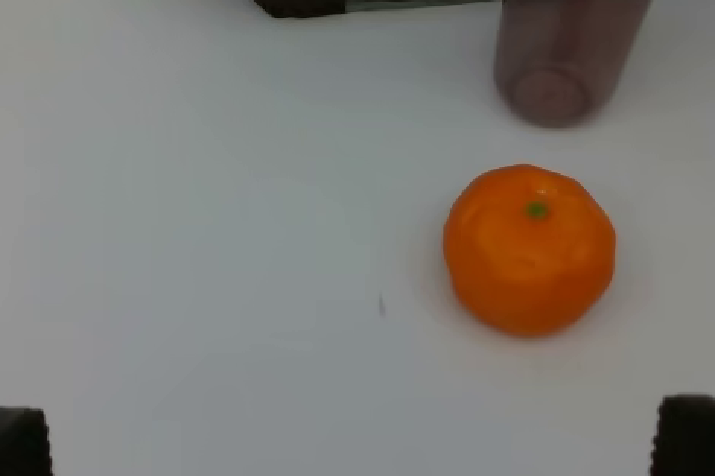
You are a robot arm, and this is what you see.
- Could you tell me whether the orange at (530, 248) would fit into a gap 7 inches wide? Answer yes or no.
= Yes.
